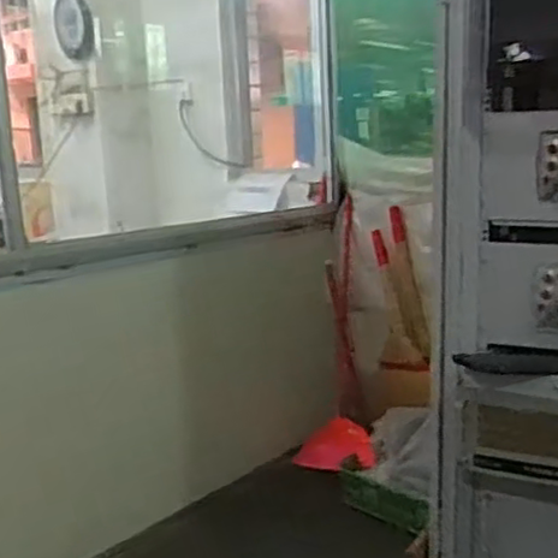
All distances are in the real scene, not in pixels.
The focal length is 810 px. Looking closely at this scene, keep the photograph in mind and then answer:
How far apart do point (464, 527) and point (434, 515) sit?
0.070 m

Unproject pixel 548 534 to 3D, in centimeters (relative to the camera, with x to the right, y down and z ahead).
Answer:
(55.4, 52.5, 159.5)

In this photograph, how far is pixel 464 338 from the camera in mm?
1586

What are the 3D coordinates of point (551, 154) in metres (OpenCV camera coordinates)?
(0.533, -0.243, 1.551)

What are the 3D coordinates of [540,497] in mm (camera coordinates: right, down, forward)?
(529, 442, 1576)

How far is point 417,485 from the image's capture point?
2.570m

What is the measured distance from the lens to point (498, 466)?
1.612 m

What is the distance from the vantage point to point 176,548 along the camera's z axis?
2208 millimetres

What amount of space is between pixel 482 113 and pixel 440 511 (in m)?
0.847

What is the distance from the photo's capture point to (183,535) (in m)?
2.236

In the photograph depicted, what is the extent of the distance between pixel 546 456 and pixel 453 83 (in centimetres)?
74.8

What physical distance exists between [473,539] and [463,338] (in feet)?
1.503

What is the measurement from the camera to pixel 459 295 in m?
1.614

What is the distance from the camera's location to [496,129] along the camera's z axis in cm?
159.4

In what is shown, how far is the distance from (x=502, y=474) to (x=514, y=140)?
0.678 meters

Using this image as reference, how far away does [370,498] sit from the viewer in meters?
2.699

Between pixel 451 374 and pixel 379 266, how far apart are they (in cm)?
136.2

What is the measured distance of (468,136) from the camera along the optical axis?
159.2cm
